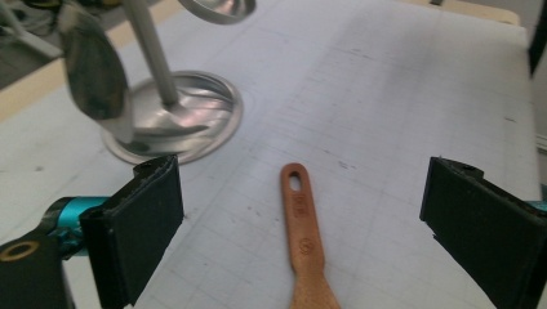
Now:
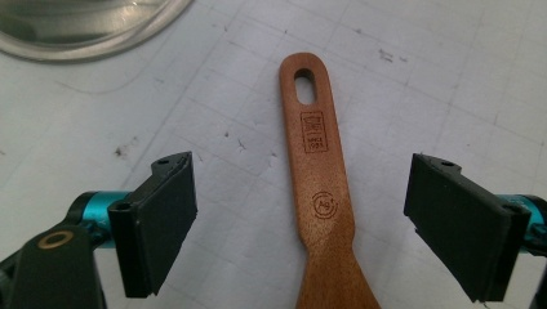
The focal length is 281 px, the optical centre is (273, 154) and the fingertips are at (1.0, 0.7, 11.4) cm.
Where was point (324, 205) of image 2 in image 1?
[306, 246]
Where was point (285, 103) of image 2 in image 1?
[283, 190]
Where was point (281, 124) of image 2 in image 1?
[281, 202]
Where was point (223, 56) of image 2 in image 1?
[248, 164]
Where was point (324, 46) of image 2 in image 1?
[306, 159]
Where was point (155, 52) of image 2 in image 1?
[209, 162]
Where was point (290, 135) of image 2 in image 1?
[286, 207]
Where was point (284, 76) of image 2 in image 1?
[283, 175]
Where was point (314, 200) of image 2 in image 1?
[300, 243]
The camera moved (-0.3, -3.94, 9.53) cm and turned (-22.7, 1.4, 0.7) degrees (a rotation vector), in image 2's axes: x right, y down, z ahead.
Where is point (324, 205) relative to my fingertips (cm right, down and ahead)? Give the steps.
In image 1: (306, 246)
Lens distortion: small
With the camera's turn undone = (306, 246) rotated by (22.7, -1.4, -0.7) degrees = (298, 131)
Parallax in y = 131 - 205 = -74 px
Pixels from centre = 131 - 154 = -23 px
Depth = (focal length * move down - pixels from centre * move ahead) / parallax = (281 * (-3.94) - (-23) * 9.53) / (-74) = (-1107.14 - (-219.19)) / (-74) = -887.95 / (-74) = 12.0 cm
Right of the camera = (x - centre x) * depth / focal length = (324 - 273) * 12.0 / 281 = 2.2 cm
Down from the camera = (y - centre y) * depth / focal length = (205 - 154) * 12.0 / 281 = 2.2 cm
From the fingertips = (right, down, depth) - fingertips = (2.2, 2.2, 12.0) - (1.0, 0.7, 11.4) = (1.2, 1.5, 0.6) cm
Between the fingers? maybe
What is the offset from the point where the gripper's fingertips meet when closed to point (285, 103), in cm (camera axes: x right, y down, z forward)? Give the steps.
In image 1: (283, 190)
Lens distortion: small
With the camera's turn undone = (283, 190) rotated by (22.7, -1.4, -0.7) degrees = (276, 77)
Parallax in y = 77 - 103 = -26 px
Pixels from centre = 77 - 154 = -77 px
Depth = (focal length * move down - pixels from centre * move ahead) / parallax = (281 * (-3.94) - (-77) * 9.53) / (-26) = (-1107.14 - (-733.81)) / (-26) = -373.33 / (-26) = 14.4 cm
Right of the camera = (x - centre x) * depth / focal length = (285 - 273) * 14.4 / 281 = 0.6 cm
Down from the camera = (y - centre y) * depth / focal length = (103 - 154) * 14.4 / 281 = -2.6 cm
From the fingertips = (right, down, depth) - fingertips = (0.6, -2.6, 14.4) - (1.0, 0.7, 11.4) = (-0.4, -3.3, 3.0) cm
Between the fingers? no
